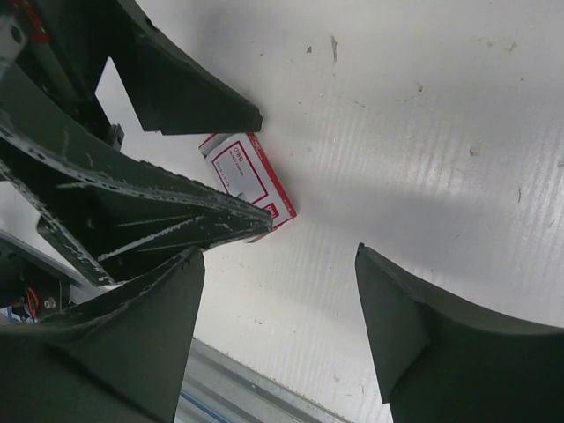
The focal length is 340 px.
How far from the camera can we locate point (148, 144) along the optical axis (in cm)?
29.3

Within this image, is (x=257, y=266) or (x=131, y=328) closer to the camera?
(x=131, y=328)

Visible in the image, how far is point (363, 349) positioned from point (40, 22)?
0.232m

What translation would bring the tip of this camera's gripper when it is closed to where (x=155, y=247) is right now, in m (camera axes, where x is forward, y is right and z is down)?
(0.012, -0.059, -0.002)

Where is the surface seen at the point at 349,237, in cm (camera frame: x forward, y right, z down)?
(21.2, 4.1, 1.5)

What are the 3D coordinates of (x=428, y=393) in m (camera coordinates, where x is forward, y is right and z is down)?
(0.078, 0.033, 0.041)

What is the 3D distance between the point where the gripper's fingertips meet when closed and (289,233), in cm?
8.4

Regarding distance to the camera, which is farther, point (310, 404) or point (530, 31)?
point (310, 404)

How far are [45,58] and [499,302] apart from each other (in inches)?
9.47

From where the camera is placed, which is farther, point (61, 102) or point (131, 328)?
point (61, 102)

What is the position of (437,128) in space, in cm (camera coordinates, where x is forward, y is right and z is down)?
(18.0, 8.1, -4.5)

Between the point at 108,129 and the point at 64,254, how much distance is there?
9.8 centimetres

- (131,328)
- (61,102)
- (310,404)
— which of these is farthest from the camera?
(310,404)

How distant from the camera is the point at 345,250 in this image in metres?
0.214

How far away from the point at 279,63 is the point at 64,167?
15.8 centimetres

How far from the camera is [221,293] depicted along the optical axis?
271mm

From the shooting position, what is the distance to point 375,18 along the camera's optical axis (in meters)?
0.188

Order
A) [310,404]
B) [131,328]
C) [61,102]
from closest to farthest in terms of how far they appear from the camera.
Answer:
[131,328] → [61,102] → [310,404]

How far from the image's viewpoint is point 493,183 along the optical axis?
0.170 meters

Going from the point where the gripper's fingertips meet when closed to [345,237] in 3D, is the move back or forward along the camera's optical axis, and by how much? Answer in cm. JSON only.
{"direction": "forward", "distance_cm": 6.4}

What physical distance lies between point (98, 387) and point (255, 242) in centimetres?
18.4

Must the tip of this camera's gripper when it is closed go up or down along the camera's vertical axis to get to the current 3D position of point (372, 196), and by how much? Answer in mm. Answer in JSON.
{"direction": "up", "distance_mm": 28}

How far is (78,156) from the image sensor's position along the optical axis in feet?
0.355

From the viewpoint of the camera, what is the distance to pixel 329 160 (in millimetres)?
213

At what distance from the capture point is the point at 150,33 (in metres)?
0.177

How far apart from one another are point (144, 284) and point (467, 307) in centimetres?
8.7

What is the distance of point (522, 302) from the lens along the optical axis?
17.0cm
